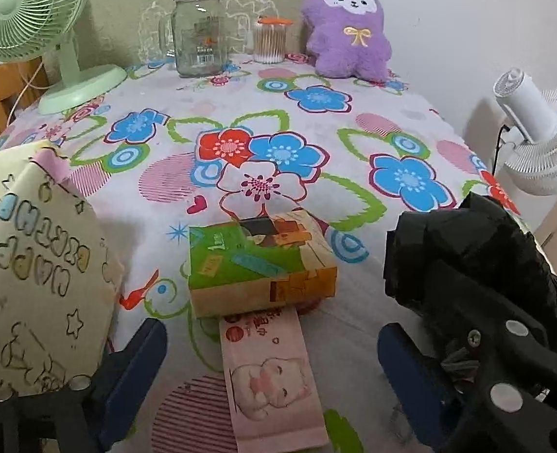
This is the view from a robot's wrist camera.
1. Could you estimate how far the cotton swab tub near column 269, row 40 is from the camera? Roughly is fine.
42 cm
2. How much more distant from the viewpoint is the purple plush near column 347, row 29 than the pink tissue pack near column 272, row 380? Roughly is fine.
25 cm
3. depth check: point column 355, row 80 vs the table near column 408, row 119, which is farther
point column 355, row 80
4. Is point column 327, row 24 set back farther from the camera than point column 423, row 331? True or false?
true
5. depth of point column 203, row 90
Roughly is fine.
36 cm
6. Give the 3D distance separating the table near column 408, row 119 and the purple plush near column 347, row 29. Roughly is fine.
18 cm
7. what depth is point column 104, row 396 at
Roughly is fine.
6 cm
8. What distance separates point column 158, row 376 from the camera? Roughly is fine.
13 cm
